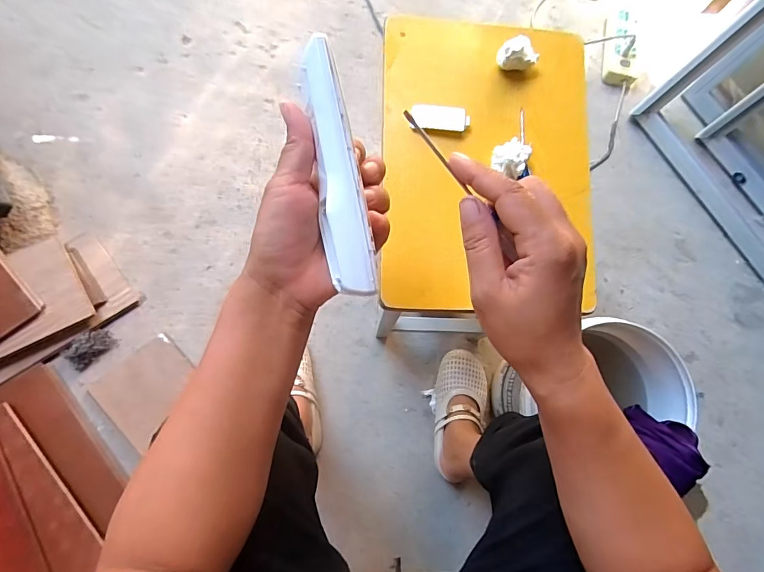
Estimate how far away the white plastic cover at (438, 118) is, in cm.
44.1
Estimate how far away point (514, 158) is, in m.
0.424
